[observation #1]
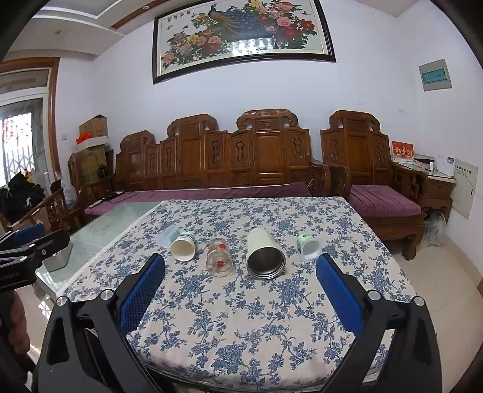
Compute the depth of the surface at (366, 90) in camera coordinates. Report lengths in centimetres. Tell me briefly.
The camera is 117.6 centimetres from the surface at (366, 90).
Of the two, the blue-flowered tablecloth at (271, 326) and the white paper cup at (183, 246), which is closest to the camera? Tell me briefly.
The blue-flowered tablecloth is closest.
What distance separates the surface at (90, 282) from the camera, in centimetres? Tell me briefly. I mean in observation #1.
Maybe 38.6 centimetres.
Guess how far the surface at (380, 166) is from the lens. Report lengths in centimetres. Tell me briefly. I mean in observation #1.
128.7 centimetres.
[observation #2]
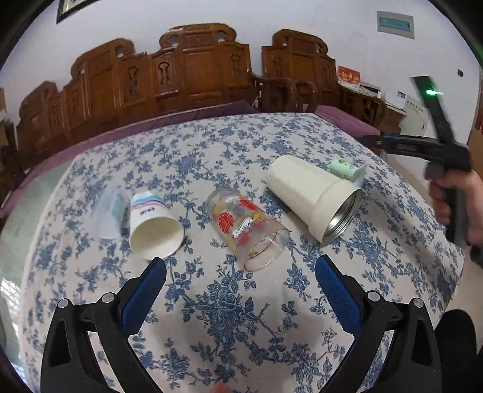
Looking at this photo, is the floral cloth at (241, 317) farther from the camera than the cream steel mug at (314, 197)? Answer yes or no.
no
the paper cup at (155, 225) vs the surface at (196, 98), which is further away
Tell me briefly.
The surface at (196, 98) is the more distant one.
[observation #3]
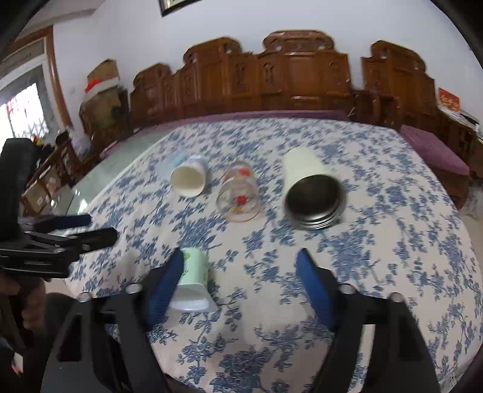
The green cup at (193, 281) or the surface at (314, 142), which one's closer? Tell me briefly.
Closer: the green cup at (193, 281)
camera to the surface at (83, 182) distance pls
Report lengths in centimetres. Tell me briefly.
About 61.8 centimetres.
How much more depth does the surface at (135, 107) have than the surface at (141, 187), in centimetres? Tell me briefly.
117.2 centimetres behind.
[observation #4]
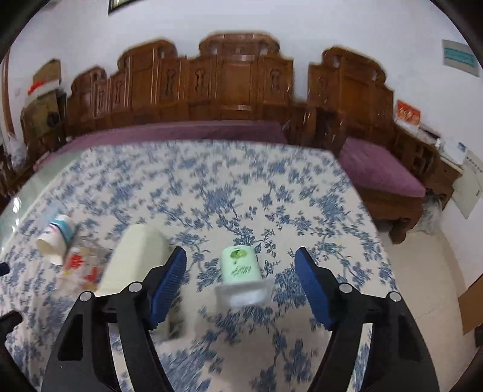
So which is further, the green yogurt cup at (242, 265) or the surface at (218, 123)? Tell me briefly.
The surface at (218, 123), I'd say.
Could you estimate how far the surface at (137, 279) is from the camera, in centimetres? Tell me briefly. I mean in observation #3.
Close to 23.4 centimetres.
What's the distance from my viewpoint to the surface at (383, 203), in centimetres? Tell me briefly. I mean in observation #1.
Somewhere near 90.2 centimetres.
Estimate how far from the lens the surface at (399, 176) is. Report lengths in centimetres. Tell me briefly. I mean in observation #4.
Roughly 66.0 centimetres.
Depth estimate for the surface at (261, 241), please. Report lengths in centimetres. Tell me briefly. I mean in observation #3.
Roughly 26.0 centimetres from the viewpoint.
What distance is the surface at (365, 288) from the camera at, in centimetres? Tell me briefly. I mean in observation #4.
Maybe 21.5 centimetres.
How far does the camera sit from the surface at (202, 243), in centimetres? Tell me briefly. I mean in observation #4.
28.1 centimetres or so.
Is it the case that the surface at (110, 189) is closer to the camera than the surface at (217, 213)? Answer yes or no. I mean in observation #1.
no
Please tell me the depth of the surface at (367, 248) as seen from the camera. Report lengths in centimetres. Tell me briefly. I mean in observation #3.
21.3 centimetres, roughly.
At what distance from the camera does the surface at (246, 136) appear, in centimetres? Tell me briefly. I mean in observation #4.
Close to 91.8 centimetres.
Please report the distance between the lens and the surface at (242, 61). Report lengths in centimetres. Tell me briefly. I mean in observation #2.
Roughly 101.4 centimetres from the viewpoint.
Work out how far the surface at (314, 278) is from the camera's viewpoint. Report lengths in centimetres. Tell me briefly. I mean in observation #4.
Somewhere near 8.5 centimetres.
